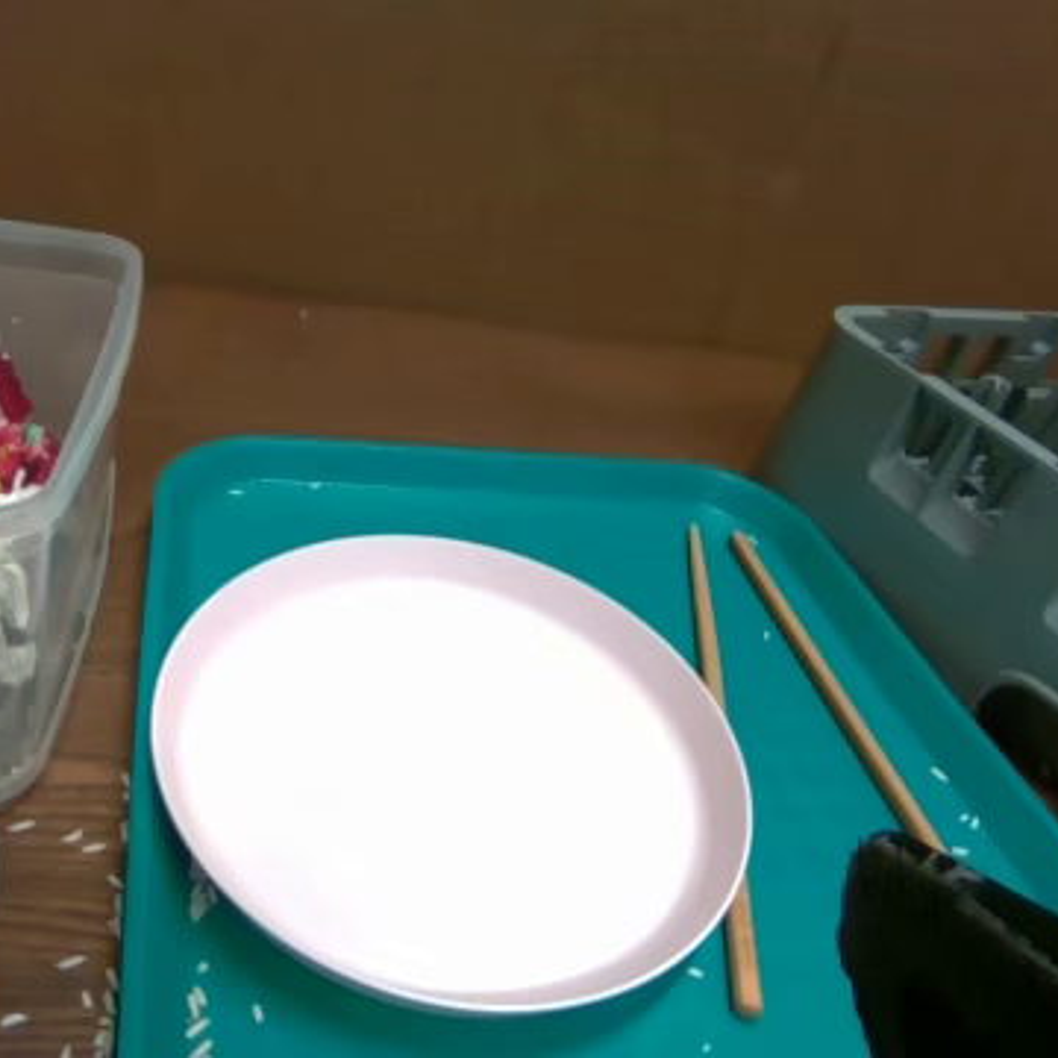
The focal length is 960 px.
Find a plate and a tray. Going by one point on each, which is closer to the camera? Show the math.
Plate: at (451, 768), depth ≈ 30.8 cm
Tray: at (260, 495), depth ≈ 41.7 cm
Compare the depths: 30.8 < 41.7
Answer: plate
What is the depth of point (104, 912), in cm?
25.4
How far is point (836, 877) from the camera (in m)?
0.302
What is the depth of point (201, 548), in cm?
38.2
